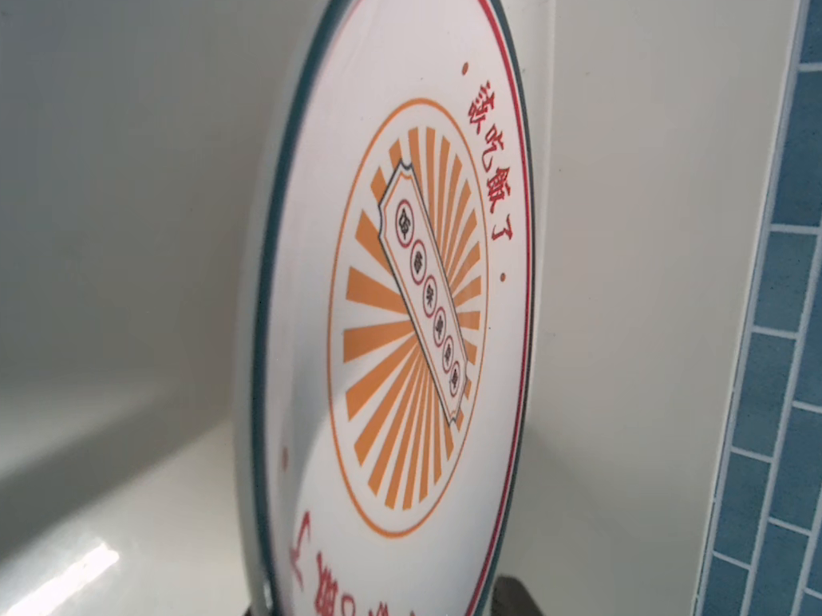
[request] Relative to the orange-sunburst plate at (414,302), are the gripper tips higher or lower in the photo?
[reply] Lower.
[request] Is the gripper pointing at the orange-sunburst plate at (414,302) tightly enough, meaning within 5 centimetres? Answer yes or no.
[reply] Yes.
